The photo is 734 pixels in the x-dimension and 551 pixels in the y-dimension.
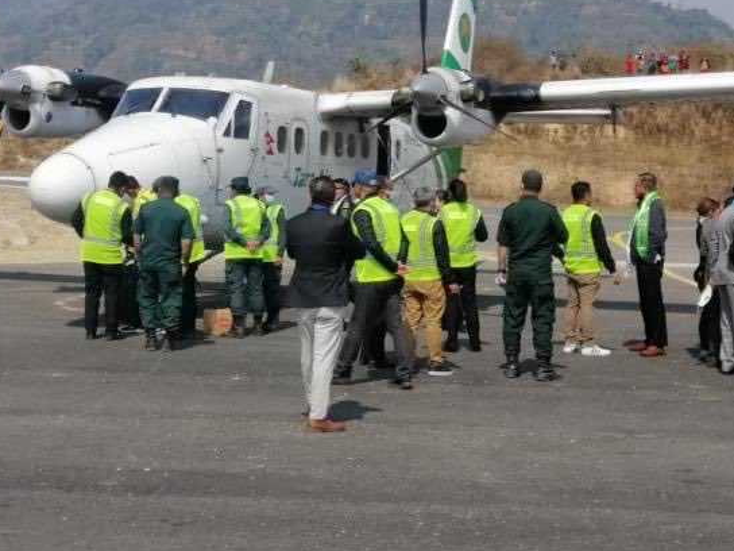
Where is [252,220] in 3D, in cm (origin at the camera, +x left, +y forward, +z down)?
(130, 1564, -62)

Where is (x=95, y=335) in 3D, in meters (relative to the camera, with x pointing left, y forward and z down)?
(3.01, 15.20, 0.66)

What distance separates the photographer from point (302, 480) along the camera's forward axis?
874 centimetres

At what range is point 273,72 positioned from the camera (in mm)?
23411

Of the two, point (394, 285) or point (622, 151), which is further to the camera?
point (622, 151)

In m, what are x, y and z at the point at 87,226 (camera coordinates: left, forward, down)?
(3.09, 15.16, -0.54)

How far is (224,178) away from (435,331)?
6.02 meters

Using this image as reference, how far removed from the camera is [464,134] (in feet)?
66.5

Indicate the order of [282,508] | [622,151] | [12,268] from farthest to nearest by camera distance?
1. [622,151]
2. [12,268]
3. [282,508]

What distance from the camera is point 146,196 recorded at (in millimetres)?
16138

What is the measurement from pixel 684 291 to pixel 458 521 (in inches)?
650

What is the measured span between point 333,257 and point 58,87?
1270cm

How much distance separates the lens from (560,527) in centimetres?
768

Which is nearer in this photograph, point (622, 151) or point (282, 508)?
point (282, 508)

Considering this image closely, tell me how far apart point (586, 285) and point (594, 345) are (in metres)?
0.78

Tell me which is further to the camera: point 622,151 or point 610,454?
point 622,151

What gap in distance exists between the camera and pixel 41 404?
36.7 feet

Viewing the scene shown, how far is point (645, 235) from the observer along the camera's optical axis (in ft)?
47.8

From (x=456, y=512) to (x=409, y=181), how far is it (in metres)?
15.9

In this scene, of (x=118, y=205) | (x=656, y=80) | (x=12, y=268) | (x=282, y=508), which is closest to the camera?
(x=282, y=508)

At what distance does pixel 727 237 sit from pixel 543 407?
123 inches

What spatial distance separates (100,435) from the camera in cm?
998

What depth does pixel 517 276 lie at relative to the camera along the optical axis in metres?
13.0
